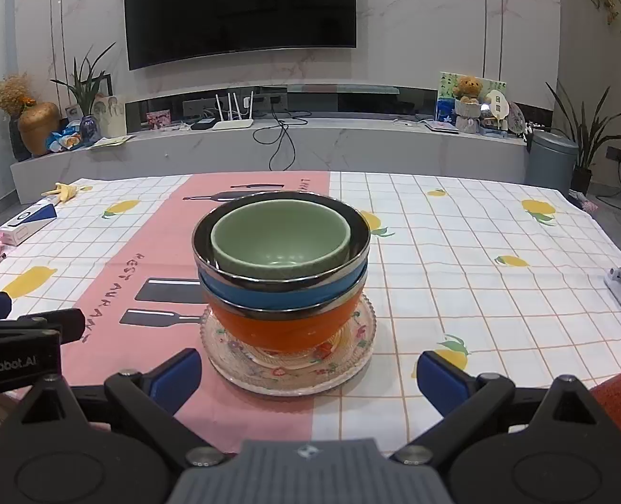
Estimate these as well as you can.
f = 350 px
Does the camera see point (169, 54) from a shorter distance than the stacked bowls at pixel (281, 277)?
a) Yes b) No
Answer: b)
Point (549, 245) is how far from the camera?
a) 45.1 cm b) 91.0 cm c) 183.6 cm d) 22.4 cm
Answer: a)
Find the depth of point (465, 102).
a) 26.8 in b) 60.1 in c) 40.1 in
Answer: b)
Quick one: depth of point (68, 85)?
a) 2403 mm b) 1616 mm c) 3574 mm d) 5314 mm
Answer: b)
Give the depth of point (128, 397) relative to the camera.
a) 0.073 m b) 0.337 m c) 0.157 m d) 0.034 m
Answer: a)
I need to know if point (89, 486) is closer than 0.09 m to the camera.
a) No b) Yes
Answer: b)
